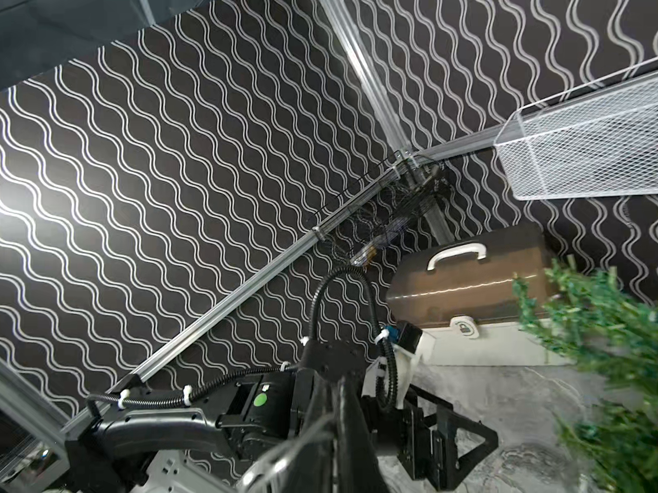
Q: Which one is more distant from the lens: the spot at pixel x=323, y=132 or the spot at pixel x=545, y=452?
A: The spot at pixel x=323, y=132.
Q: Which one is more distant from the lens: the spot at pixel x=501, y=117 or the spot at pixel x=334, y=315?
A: The spot at pixel x=334, y=315.
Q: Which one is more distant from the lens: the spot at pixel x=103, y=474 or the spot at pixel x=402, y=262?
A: The spot at pixel x=402, y=262.
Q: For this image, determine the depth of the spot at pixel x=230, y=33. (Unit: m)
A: 0.631 m.
